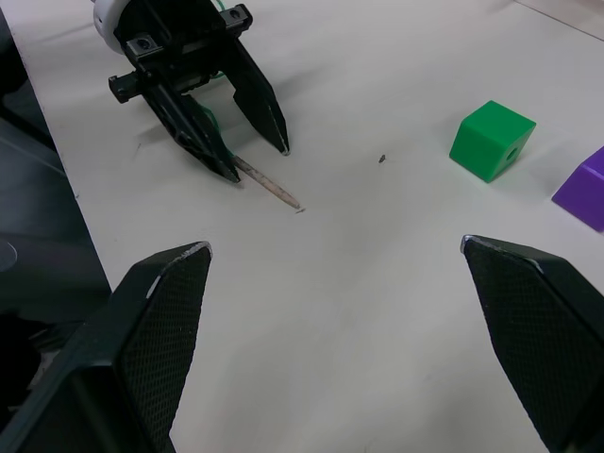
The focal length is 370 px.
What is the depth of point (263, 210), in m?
0.20
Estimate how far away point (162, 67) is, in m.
0.19
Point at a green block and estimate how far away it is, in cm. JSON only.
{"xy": [491, 141], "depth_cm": 19.1}
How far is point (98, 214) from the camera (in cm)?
20.6
